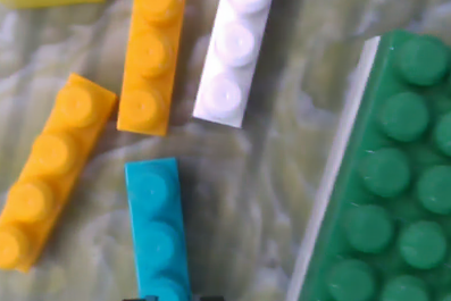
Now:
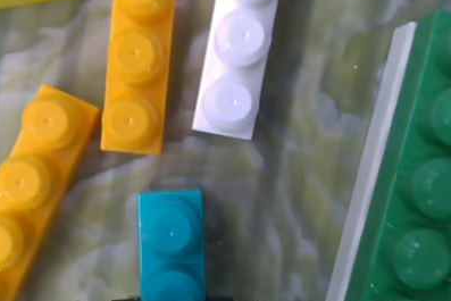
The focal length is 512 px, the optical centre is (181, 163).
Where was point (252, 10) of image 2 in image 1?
[246, 21]
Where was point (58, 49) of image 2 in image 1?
[85, 43]
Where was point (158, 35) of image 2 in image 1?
[168, 37]
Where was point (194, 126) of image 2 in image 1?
[194, 114]
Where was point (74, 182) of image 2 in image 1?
[93, 155]
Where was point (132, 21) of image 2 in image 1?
[148, 24]
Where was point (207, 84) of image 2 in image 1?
[206, 80]
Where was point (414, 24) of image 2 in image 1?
[378, 38]
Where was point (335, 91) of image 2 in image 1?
[314, 90]
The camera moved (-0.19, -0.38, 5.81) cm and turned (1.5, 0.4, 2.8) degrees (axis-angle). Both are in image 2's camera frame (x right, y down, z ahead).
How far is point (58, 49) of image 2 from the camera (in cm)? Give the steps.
In image 1: (85, 43)
Lens distortion: small
With the camera's turn undone = (85, 43) rotated by (-1.5, -0.4, -2.8) degrees = (76, 62)
Disparity in x = 76 - 58 = 18 px
Pixels from centre = 76 - 181 = -105 px
Depth = (focal length * move right - pixels from centre * move ahead) / disparity = (512 * (-0.19) - (-105) * 5.81) / 18 = (-97.28 - (-610.05)) / 18 = 512.77 / 18 = 28.5 cm
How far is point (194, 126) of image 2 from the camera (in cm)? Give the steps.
In image 1: (194, 114)
Lens distortion: small
With the camera's turn undone = (194, 114) rotated by (-1.5, -0.4, -2.8) degrees = (188, 127)
Disparity in x = 188 - 194 = -6 px, too small to triangulate
Depth ~ 26.4 cm
